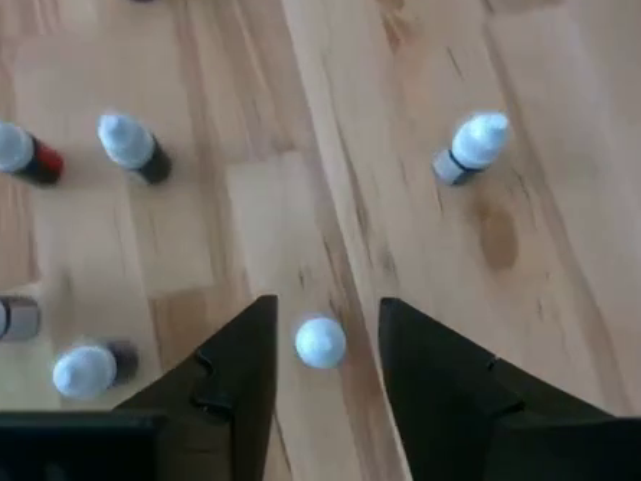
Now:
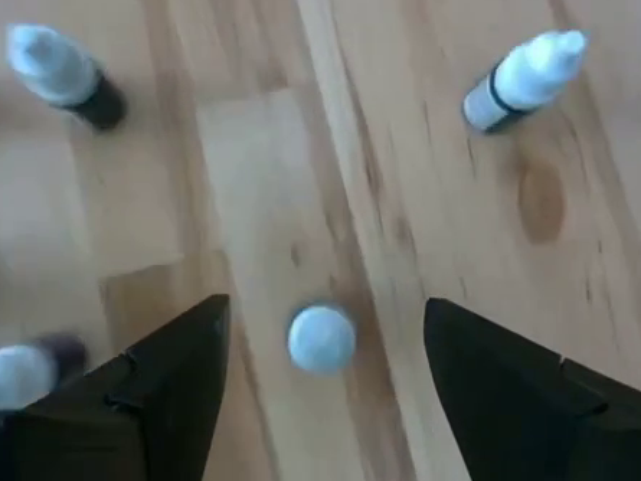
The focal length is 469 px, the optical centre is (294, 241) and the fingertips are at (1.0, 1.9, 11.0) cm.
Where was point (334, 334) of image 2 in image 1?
[331, 338]
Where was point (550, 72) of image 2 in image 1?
[489, 143]
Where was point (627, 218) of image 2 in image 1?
[569, 252]
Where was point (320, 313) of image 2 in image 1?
[321, 322]
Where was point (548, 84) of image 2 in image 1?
[487, 151]
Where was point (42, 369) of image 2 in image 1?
[108, 366]
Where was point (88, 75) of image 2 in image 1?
[149, 146]
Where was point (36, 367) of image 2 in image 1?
[105, 365]
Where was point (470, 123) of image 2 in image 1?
[439, 177]
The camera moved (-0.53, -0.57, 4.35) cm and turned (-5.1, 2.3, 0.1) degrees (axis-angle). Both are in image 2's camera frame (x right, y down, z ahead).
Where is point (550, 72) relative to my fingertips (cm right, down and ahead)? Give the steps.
In image 1: (489, 143)
Lens distortion: small
Corrected for the turn = (489, 143) rotated by (5.1, -2.3, -0.1) degrees = (471, 100)
Disparity in x = 471 − 550 = -79 px
Pixels from centre = 471 − 294 = 177 px
Depth = (focal length × move right − pixels from centre × move ahead) / disparity = (469 × (-0.53) − 177 × 4.35) / (-79) = (-248.57 − 769.95) / (-79) = -1018.52 / (-79) = 12.9 cm
Right of the camera = (x − centre x) × depth / focal length = (550 − 294) × 12.9 / 469 = 7.0 cm
Down from the camera = (y − centre y) × depth / focal length = (72 − 241) × 12.9 / 469 = -4.6 cm
Offset = (right, down, depth) − fingertips = (7.0, -4.6, 12.9) − (1.0, 1.9, 11.0) = (6.0, -6.5, 1.9) cm
Between the fingers? no
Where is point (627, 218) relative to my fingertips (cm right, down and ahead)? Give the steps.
In image 1: (569, 252)
Lens distortion: small
Corrected for the turn = (569, 252) rotated by (5.1, -2.3, -0.1) degrees = (545, 210)
Disparity in x = 545 − 627 = -82 px
Pixels from centre = 545 − 294 = 251 px
Depth = (focal length × move right − pixels from centre × move ahead) / disparity = (469 × (-0.53) − 251 × 4.35) / (-82) = (-248.57 − 1091.85) / (-82) = -1340.42 / (-82) = 16.3 cm
Right of the camera = (x − centre x) × depth / focal length = (627 − 294) × 16.3 / 469 = 11.6 cm
Down from the camera = (y − centre y) × depth / focal length = (218 − 241) × 16.3 / 469 = -0.8 cm
Offset = (right, down, depth) − fingertips = (11.6, -0.8, 16.3) − (1.0, 1.9, 11.0) = (10.6, -2.7, 5.3) cm
Between the fingers? no
